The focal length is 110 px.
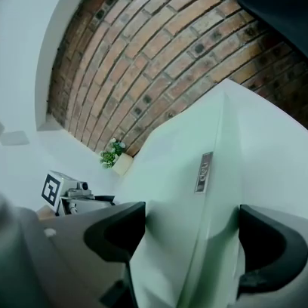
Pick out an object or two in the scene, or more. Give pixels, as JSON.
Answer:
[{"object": "small logo plate", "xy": [204, 172]}]

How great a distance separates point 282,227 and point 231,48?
0.497 meters

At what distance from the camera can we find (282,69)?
185mm

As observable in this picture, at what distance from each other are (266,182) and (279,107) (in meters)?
0.540

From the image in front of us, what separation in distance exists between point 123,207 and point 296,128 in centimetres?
19.0

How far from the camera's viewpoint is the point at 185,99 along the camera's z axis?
0.429m

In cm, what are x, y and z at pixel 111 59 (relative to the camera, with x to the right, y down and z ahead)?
(-20.0, -38.0, 40.2)

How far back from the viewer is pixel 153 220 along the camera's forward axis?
8.9 cm

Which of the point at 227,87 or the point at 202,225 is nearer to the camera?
the point at 202,225

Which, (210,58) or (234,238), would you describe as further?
(210,58)

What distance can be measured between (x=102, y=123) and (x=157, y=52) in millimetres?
463

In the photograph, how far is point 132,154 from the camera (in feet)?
2.450

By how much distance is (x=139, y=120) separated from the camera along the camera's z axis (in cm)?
56.3

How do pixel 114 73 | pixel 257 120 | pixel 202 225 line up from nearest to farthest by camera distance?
pixel 202 225 → pixel 257 120 → pixel 114 73

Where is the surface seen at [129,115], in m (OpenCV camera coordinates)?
(-0.125, -0.184, 0.563)

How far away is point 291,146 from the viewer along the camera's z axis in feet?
0.211

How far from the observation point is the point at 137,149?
70.3 cm

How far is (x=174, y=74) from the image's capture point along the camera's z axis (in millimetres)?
376
